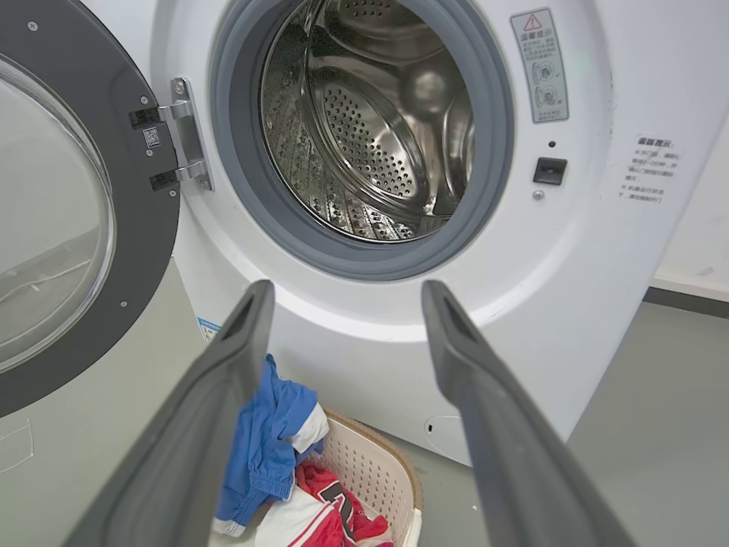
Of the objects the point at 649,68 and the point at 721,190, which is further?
the point at 721,190

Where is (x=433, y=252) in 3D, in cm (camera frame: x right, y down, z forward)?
(7.5, -2.3, 42.2)

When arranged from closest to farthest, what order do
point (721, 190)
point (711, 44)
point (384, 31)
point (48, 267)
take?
1. point (711, 44)
2. point (48, 267)
3. point (384, 31)
4. point (721, 190)

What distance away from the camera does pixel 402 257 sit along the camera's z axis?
44.5 cm

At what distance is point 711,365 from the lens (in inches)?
30.85

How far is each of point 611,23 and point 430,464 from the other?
604 mm

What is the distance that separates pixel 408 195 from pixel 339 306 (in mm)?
387

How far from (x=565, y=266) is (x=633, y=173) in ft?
0.310

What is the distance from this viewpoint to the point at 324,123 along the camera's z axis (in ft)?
2.652

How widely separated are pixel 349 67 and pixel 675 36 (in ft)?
1.964

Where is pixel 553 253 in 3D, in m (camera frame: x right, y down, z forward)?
(0.177, -0.019, 0.362)

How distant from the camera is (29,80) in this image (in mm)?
318

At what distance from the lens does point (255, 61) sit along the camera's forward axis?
430 mm

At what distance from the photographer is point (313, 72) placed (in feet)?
2.502

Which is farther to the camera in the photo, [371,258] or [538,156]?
[371,258]

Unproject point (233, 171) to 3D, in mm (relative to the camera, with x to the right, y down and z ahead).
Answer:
(-174, -135, 482)

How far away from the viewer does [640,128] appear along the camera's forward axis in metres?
0.273

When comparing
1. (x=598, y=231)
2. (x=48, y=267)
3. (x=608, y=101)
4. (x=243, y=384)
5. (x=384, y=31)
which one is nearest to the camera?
(x=243, y=384)

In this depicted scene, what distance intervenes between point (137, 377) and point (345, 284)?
1.859ft

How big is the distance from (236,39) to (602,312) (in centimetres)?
45.7

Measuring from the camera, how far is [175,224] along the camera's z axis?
484 mm

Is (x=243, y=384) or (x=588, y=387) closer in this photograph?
(x=243, y=384)

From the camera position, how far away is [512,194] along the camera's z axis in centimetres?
35.5
